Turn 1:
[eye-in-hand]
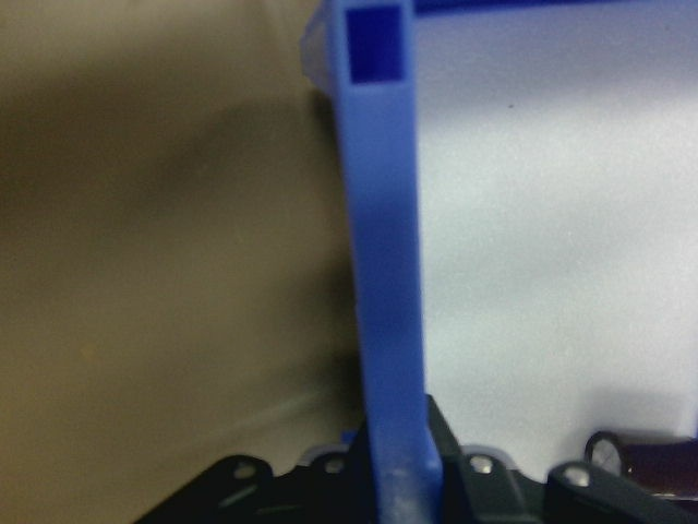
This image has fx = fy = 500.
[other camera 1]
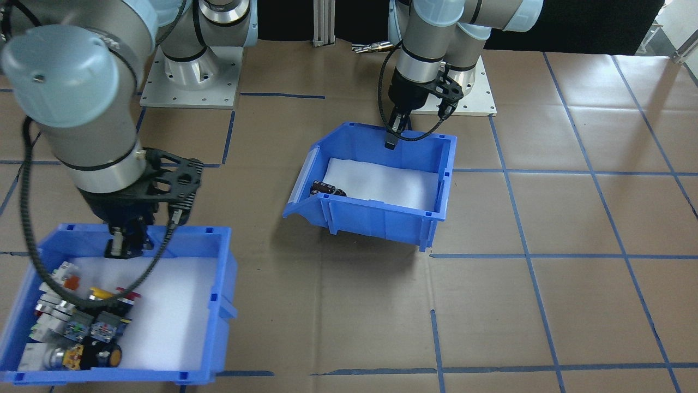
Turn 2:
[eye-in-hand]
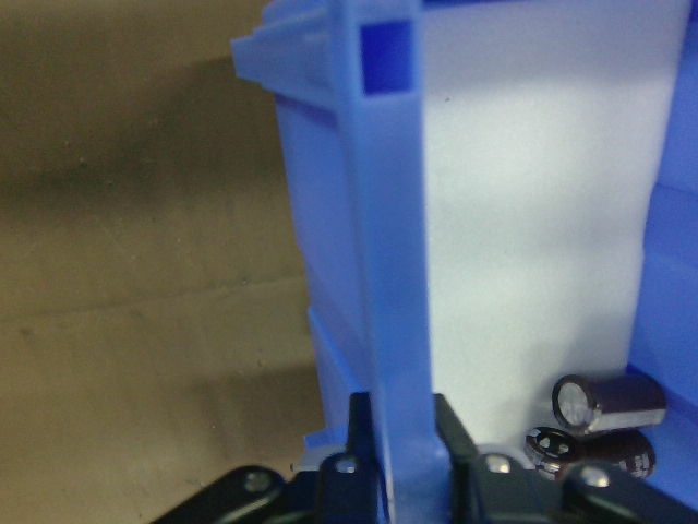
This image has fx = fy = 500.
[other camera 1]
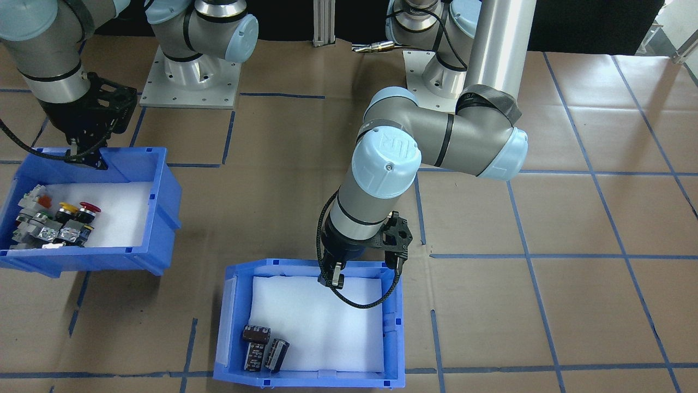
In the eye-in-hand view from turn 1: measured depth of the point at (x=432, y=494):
4.4 inches.
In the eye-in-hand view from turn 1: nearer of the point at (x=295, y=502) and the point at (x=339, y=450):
The point at (x=295, y=502).
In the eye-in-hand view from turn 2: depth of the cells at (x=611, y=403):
10.4 inches.
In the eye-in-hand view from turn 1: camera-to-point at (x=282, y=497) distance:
4.0 inches.
